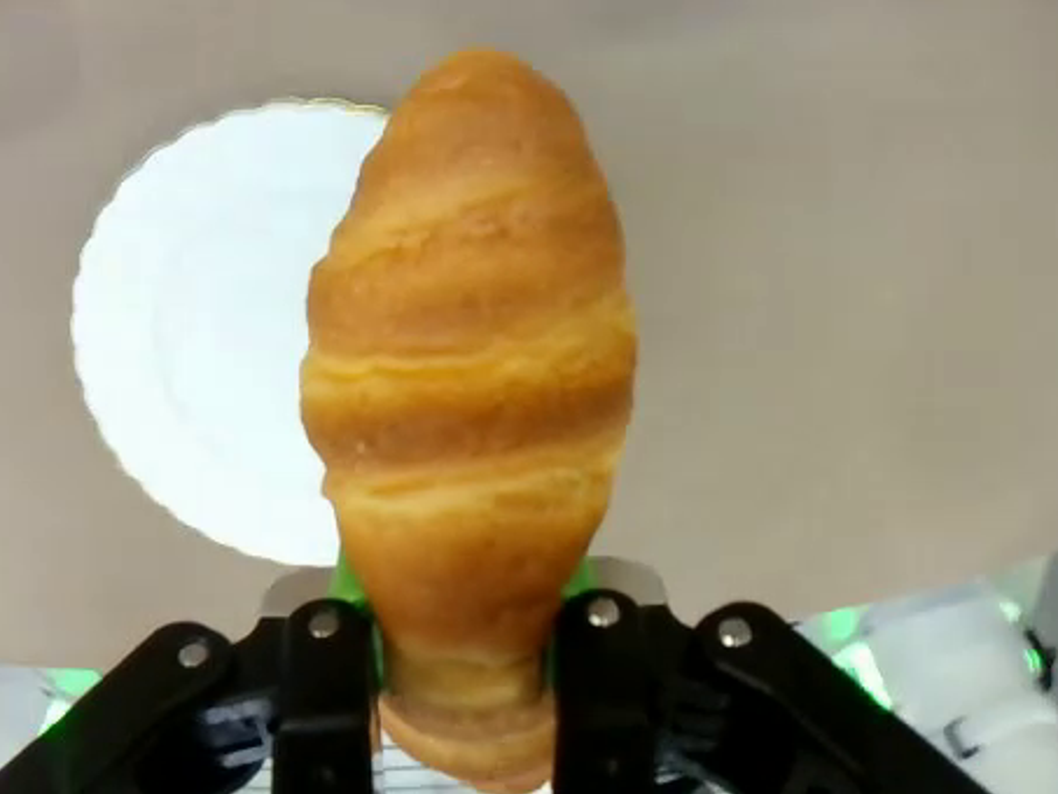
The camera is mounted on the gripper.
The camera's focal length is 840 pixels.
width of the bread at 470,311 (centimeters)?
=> 4.8 cm.
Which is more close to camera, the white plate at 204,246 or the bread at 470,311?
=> The bread.
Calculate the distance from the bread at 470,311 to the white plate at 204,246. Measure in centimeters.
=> 26.5 cm.
